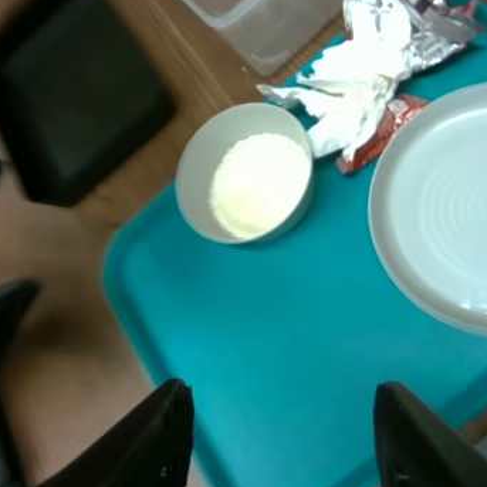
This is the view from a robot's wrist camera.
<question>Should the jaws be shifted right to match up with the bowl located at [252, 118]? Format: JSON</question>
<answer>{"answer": false}</answer>
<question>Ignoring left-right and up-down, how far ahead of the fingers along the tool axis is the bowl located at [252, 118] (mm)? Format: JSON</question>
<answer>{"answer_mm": 329}</answer>
